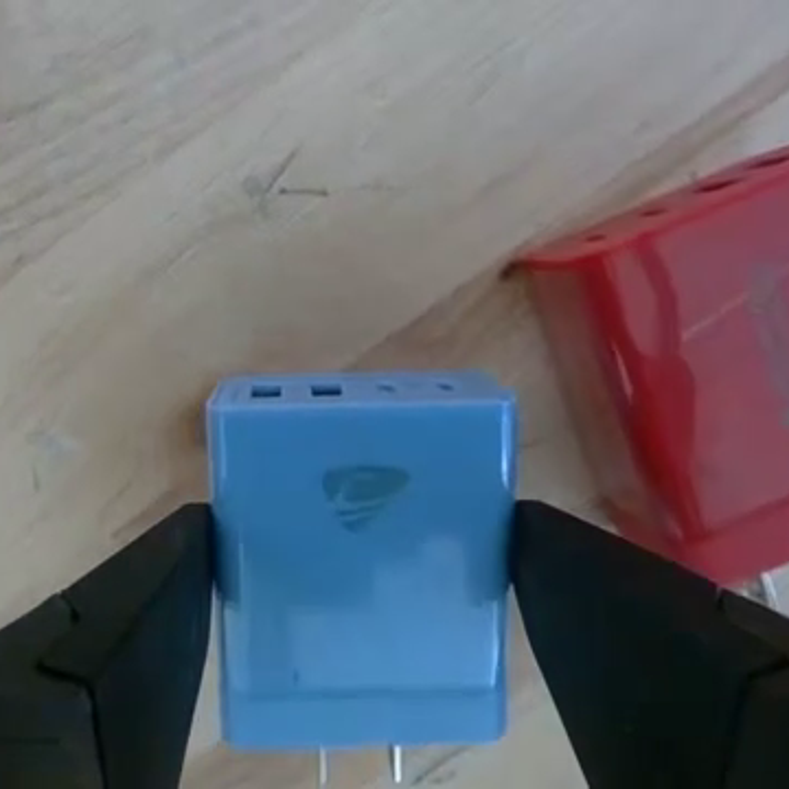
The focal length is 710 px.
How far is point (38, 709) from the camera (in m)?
0.051
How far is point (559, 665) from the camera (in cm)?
9.1
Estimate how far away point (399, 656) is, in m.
0.101
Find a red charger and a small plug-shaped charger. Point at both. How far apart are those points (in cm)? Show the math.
Red charger: at (733, 305), depth: about 9.5 cm
Small plug-shaped charger: at (362, 459), depth: about 9.8 cm
Offset in the image plane: about 5.4 cm
Depth offset = 9.8 - 9.5 = 0.3 cm
Total distance = sqrt(offset in the image plane^2 + depth offset^2) = sqrt(5.4^2 + 0.3^2) = 5.4 cm
